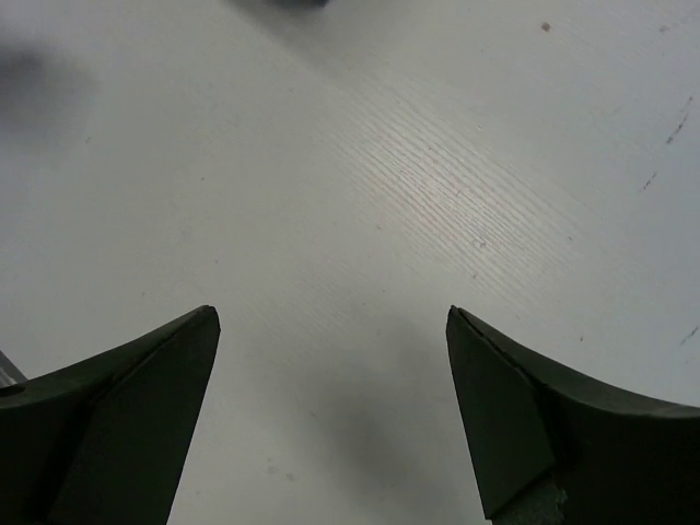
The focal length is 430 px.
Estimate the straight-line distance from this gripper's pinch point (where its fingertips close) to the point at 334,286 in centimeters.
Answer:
17.6

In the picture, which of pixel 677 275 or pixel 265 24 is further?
pixel 265 24

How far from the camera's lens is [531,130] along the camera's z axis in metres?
0.297

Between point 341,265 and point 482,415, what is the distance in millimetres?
221

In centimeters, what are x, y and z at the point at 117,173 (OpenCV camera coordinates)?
(-19.9, -8.2, 36.4)

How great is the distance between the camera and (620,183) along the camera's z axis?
0.938 ft

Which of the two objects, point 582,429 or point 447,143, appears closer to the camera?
point 582,429

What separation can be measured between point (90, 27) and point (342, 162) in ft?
0.857

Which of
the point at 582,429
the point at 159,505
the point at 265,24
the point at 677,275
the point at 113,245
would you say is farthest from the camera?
the point at 113,245

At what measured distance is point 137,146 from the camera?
1.181 ft

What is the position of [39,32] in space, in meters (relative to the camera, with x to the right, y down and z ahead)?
(-0.279, -0.213, 0.381)

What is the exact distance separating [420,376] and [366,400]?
4.4 centimetres

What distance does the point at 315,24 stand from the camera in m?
0.329

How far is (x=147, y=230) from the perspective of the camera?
35.8cm

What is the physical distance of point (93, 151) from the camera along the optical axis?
36.9 cm

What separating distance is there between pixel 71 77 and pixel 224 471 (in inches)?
14.35

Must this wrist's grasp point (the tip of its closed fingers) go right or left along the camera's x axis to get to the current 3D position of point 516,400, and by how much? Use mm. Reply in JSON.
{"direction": "right", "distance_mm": 41}

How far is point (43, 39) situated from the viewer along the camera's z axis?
38.0 centimetres

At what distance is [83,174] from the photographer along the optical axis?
371mm

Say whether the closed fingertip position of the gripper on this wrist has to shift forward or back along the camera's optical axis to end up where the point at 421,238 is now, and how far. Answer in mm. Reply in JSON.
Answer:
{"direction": "forward", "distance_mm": 163}

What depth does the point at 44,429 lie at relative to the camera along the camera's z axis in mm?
65

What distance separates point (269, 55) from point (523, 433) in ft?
1.104

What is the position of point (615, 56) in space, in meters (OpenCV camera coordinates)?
(0.180, -0.144, 0.287)

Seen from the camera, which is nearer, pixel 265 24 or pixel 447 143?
pixel 447 143

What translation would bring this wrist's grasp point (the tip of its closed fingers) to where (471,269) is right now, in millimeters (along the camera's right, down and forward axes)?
(93, -16, 155)

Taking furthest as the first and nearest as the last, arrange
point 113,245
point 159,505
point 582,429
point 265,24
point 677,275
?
point 113,245
point 265,24
point 677,275
point 159,505
point 582,429

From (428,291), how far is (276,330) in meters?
0.121
